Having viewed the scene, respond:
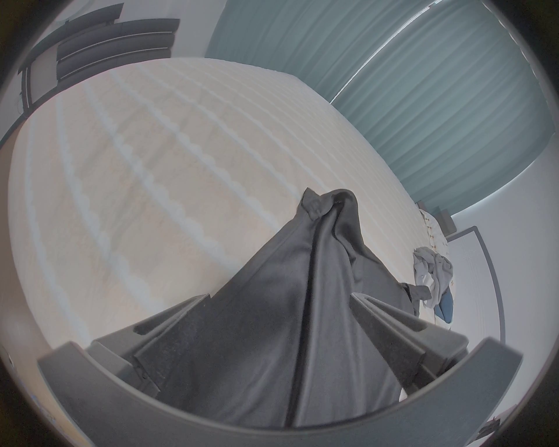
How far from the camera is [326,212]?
0.689 ft

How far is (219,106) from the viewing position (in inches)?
9.47

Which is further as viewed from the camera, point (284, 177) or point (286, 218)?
point (284, 177)

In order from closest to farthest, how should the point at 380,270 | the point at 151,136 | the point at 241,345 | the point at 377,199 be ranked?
the point at 241,345 → the point at 151,136 → the point at 380,270 → the point at 377,199

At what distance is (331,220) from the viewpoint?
0.21 m

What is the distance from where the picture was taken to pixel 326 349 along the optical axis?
14.2 centimetres

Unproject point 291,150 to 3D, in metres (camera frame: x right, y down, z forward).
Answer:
(0.027, -0.148, 0.288)

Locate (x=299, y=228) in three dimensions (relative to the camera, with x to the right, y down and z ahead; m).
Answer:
(0.028, 0.007, 0.198)

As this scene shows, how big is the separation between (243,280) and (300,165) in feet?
0.76

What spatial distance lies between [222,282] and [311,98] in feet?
3.06

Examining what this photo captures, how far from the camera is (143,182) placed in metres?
0.13

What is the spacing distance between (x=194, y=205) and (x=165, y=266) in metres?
0.07

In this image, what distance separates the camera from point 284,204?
0.706ft

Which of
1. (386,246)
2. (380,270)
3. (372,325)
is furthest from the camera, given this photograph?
(386,246)

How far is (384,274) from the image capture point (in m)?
0.28

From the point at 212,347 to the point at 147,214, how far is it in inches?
5.42

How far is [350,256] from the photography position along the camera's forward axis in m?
0.23

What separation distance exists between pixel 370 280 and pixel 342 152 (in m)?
0.40

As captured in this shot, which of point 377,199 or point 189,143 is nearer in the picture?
point 189,143

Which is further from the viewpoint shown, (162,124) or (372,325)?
(162,124)

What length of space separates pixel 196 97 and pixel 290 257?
0.35m

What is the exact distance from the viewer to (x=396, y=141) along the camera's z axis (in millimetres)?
1004

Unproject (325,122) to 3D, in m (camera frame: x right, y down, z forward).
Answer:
(0.194, -0.412, 0.530)
